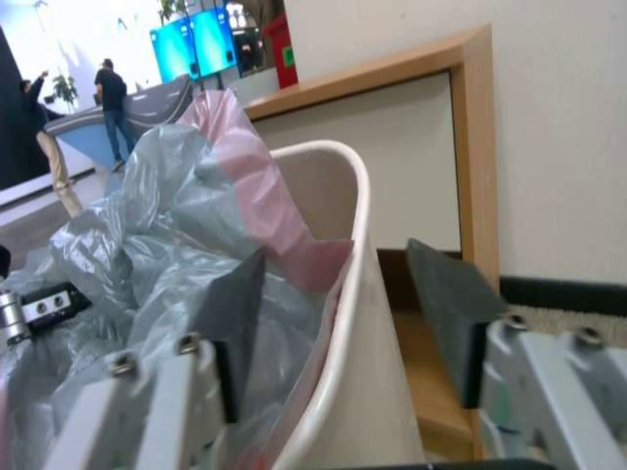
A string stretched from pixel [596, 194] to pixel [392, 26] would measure 17.8 in.
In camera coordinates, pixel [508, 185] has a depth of 25.5 in.
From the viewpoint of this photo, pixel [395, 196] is 15.7 in away.
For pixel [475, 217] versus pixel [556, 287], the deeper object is pixel [556, 287].
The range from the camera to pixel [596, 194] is 22.9 in.
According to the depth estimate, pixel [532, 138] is 23.5 in from the camera.
